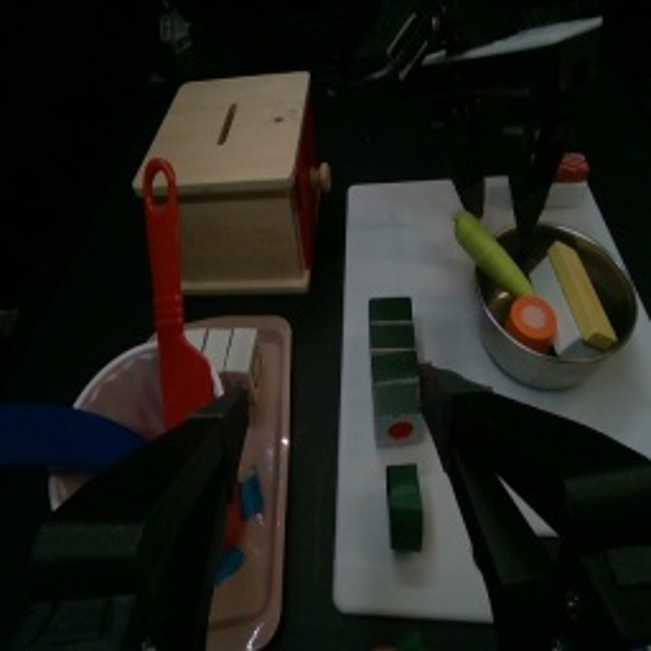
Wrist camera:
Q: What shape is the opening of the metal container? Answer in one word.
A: Round
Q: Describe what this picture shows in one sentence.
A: Dark gripper parts reach over a dark surface holding a wooden box with a slot in its lid, a pinkish tray with a white bowl, and a white board with green blocks and a metal bowl of toy-like items.
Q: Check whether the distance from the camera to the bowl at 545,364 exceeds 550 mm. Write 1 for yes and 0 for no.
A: 0
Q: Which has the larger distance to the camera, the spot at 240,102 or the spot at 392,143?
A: spot at 392,143
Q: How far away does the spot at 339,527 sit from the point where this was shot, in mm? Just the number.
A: 264
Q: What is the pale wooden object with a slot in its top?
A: A wooden box
